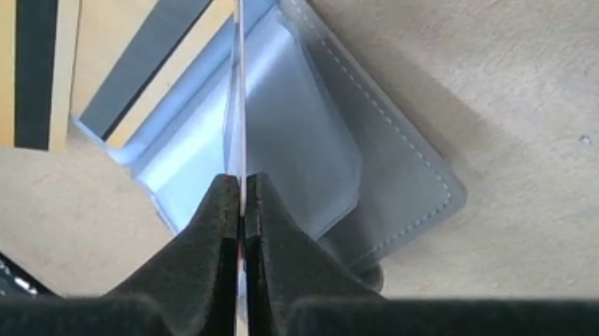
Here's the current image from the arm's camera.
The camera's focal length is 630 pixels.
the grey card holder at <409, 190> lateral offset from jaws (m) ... right 0.052
